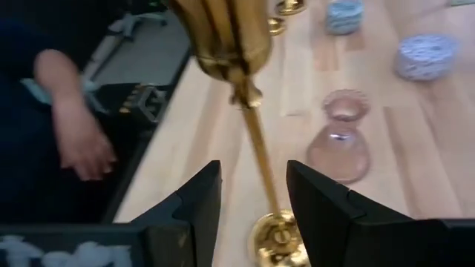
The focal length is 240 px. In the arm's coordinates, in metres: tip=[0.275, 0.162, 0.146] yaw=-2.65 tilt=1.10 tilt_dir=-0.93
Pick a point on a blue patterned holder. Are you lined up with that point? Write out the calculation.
Blue patterned holder: pixel (342, 17)
Going straight down, the gripper lands at: (295, 260)
Error right in the image: about 0.138 m
Error up in the image: about 0.353 m
Image right, in the arm's axes = (cos(yaw), sin(yaw)) = (cos(-2.65), sin(-2.65)) = (-0.882, -0.472)
Image up, in the arm's axes = (-sin(yaw), cos(yaw)) = (0.472, -0.882)
Move = error right * image right + error up * image up = 0.138 * (-0.882, -0.472) + 0.353 * (0.472, -0.882) = (0.045, -0.376) m
New position = tip + move = (0.275, 0.162) + (0.045, -0.376) = (0.320, -0.214) m
Length of the move = sqrt(0.045^2 + (-0.376)^2) = 0.379 m
Lined up (within 0.02 m)? 0.379 >= 0.02, so no
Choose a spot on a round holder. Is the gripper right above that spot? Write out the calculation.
Round holder: pixel (426, 52)
Going straight down, the gripper lands at: (295, 260)
Error right in the image: about 0.200 m
Error up in the image: about 0.216 m
Image right, in the arm's axes = (cos(yaw), sin(yaw)) = (cos(-2.65), sin(-2.65)) = (-0.882, -0.472)
Image up, in the arm's axes = (-sin(yaw), cos(yaw)) = (0.472, -0.882)
Move = error right * image right + error up * image up = 0.200 * (-0.882, -0.472) + 0.216 * (0.472, -0.882) = (-0.074, -0.285) m
New position = tip + move = (0.275, 0.162) + (-0.074, -0.285) = (0.201, -0.123) m
Length of the move = sqrt((-0.074)^2 + (-0.285)^2) = 0.294 m
Lined up (within 0.02 m)? 0.294 >= 0.02, so no
